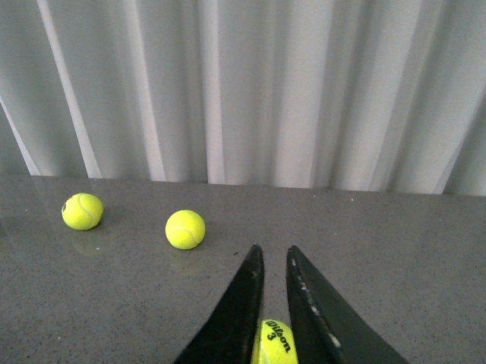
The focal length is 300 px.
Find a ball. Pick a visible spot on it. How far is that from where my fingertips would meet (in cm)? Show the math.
Where the fingertips would meet: pixel (267, 253), depth ≈ 10.0 cm
Ball: pixel (184, 227), depth ≈ 50.3 cm
Ahead = object depth - fingertip depth = 50.3 - 10.0 = 40.3 cm
Right of the fingertips ≈ -10.5 cm
Down from the fingertips ≈ 4.7 cm
Straight-line distance = √(ahead² + right² + down²) = √(40.3² + (-10.5)² + 4.7²) = 41.9 cm
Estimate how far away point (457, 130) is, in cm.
62.5
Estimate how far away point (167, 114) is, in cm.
64.7
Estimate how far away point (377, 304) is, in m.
0.441
